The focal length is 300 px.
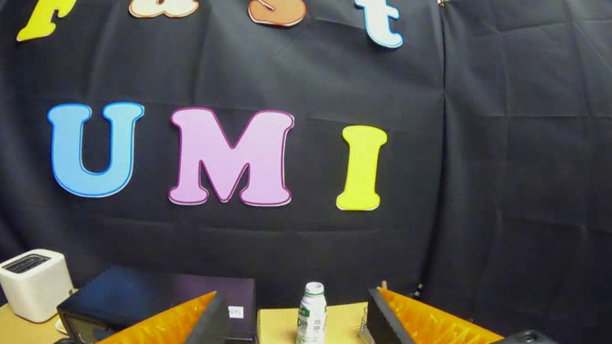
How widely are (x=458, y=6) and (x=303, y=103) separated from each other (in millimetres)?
999

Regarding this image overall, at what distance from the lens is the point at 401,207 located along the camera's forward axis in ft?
3.55

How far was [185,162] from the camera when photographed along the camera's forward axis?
33.38 inches

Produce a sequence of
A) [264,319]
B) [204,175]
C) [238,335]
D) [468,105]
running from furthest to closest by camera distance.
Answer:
[468,105]
[204,175]
[264,319]
[238,335]

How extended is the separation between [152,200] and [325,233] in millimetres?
578

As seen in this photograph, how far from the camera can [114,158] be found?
2.557ft

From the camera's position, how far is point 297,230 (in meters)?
0.96

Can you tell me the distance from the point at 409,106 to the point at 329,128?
0.37 m

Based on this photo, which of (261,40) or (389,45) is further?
(389,45)

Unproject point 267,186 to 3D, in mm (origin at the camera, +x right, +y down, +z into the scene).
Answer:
(-120, 52, 924)

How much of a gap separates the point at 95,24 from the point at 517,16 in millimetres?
1595

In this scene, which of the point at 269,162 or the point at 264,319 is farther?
the point at 269,162

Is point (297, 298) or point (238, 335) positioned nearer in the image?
point (238, 335)

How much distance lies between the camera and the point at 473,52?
1.02 m

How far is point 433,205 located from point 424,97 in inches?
20.07

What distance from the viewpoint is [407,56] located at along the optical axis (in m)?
1.10

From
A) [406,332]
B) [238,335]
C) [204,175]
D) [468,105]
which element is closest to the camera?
[406,332]

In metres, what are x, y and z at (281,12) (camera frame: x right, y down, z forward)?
(-0.088, -0.672, 0.942)

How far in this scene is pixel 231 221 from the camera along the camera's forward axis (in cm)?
89.3

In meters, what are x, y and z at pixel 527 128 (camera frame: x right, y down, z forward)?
(0.775, -0.174, 0.821)

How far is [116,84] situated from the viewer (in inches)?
30.37

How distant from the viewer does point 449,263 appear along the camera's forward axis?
1044mm

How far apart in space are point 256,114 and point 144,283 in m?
0.65
